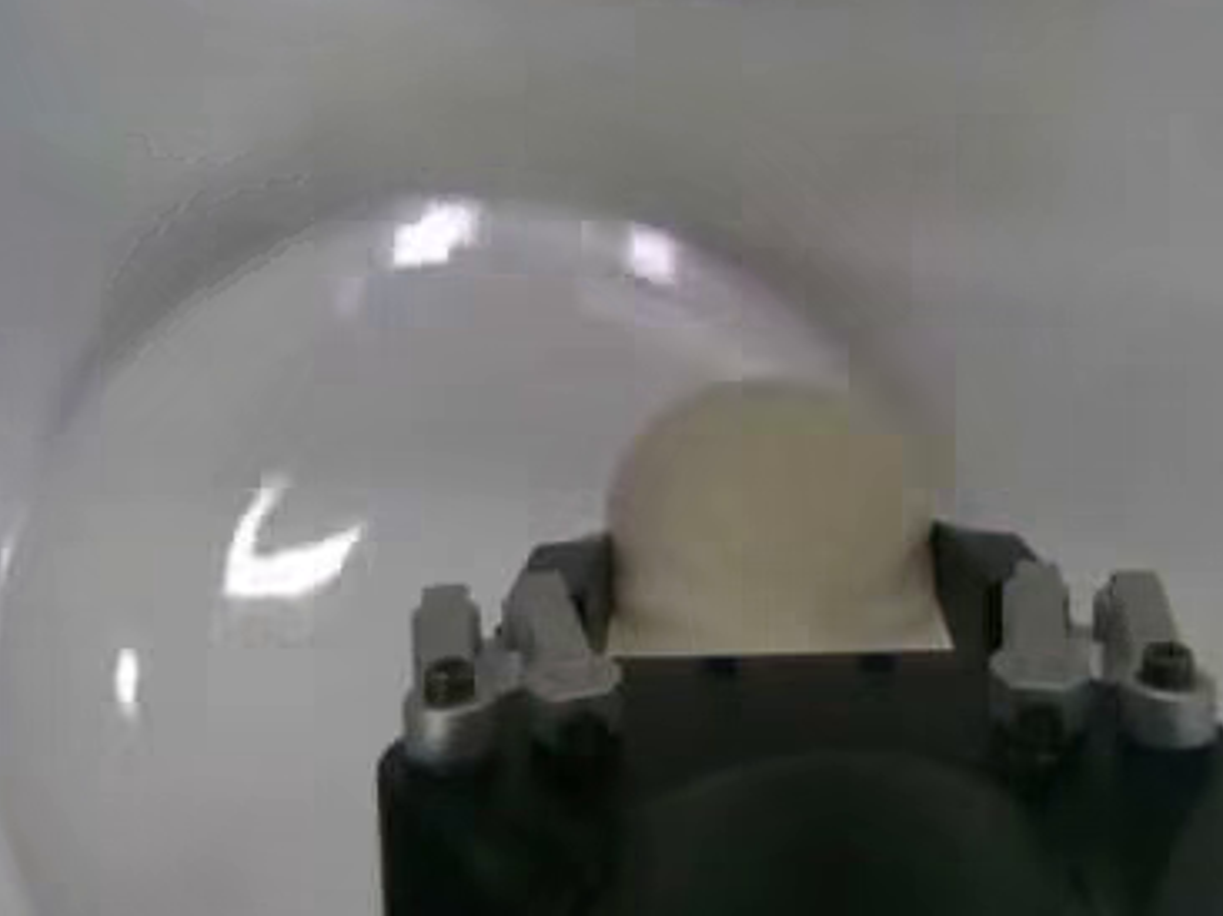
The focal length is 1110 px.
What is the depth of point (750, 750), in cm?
14.1
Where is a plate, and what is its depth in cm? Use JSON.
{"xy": [275, 590], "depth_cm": 38.0}
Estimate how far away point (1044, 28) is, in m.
0.436
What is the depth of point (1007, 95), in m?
0.432
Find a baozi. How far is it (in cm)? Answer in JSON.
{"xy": [770, 513], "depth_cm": 22.8}
